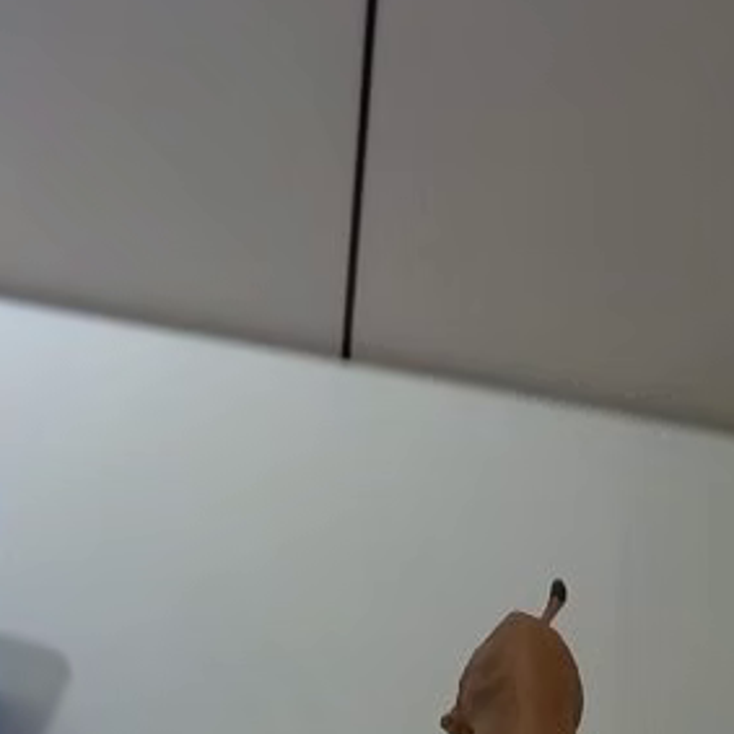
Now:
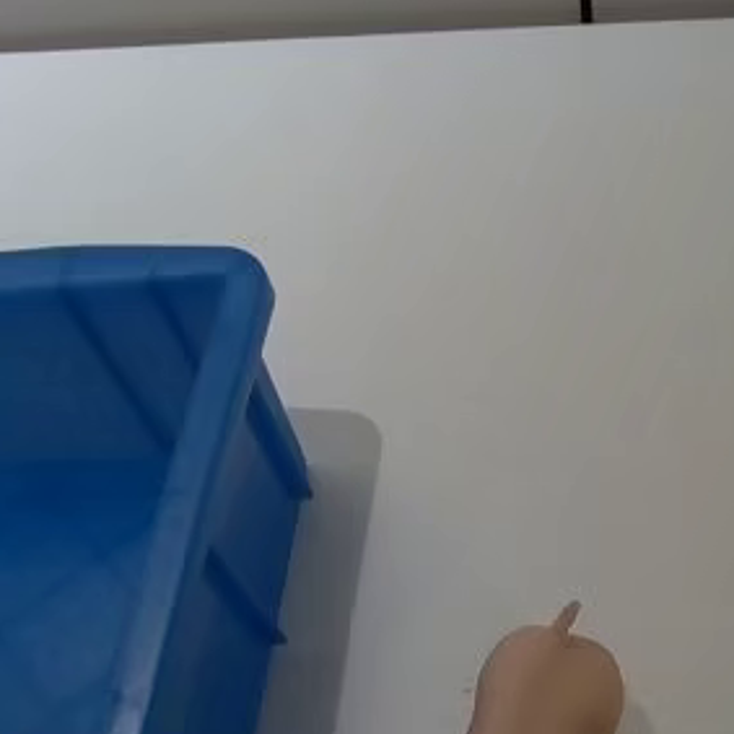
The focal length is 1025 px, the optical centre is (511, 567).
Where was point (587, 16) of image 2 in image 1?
[346, 353]
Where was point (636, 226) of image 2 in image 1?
[348, 531]
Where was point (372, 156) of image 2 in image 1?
[129, 426]
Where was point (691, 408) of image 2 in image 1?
[360, 692]
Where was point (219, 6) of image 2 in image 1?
[23, 271]
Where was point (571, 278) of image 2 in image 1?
[282, 564]
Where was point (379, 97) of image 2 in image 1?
[150, 378]
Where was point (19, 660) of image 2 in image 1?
out of view
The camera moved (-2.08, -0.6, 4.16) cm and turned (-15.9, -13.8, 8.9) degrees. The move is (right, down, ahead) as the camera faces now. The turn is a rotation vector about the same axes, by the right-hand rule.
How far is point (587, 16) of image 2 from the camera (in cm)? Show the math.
Same point in image 1: (346, 353)
Lens distortion: small
With the camera's turn undone = (346, 353) rotated by (15.9, 13.8, -8.9) degrees = (534, 47)
Shift in x = 534 - 587 = -53 px
Pixels from centre = 534 - 511 = 23 px
Depth = (focal length × move right - pixels from centre × move ahead) / shift = (1025 × (-2.08) - 23 × 4.16) / (-53) = (-2132 - 95.68) / (-53) = -2227.68 / (-53) = 42.0 cm
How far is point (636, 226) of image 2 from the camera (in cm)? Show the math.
Same point in image 1: (348, 531)
Lens distortion: small
With the camera's turn undone = (348, 531) rotated by (15.9, 13.8, -8.9) degrees = (569, 245)
Shift in x = 569 - 636 = -67 px
Pixels from centre = 569 - 511 = 58 px
Depth = (focal length × move right - pixels from centre × move ahead) / shift = (1025 × (-2.08) - 58 × 4.16) / (-67) = (-2132 - 241.28) / (-67) = -2373.28 / (-67) = 35.4 cm
